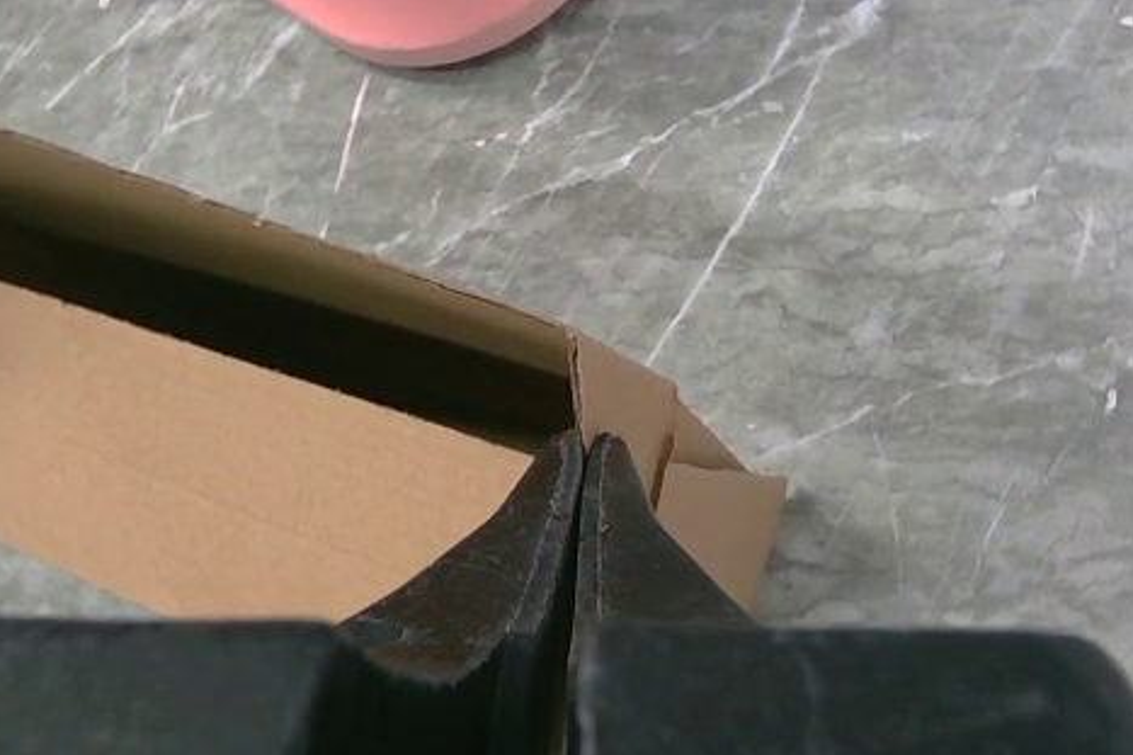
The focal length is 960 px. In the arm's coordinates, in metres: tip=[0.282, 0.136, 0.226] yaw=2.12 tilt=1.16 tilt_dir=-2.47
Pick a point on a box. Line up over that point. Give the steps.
Box: at (200, 406)
Spot straight below the gripper: (761, 536)
Gap right in the image ≈ -0.100 m
Gap up in the image ≈ 0.019 m
Image right, in the arm's axes = (cos(yaw), sin(yaw)) = (cos(2.12), sin(2.12)) = (-0.522, 0.853)
Image up, in the arm's axes = (-sin(yaw), cos(yaw)) = (-0.853, -0.522)
Move = gap right × image right + gap up × image up = -0.100 × (-0.522, 0.853) + 0.019 × (-0.853, -0.522) = (0.036, -0.095) m
Target = tip + move = (0.282, 0.136) + (0.036, -0.095) = (0.318, 0.041) m
Length of the move = √(0.036² + (-0.095)²) = 0.102 m
Lined up to begin with (within 0.02 m)? 0.102 ≥ 0.02, so no
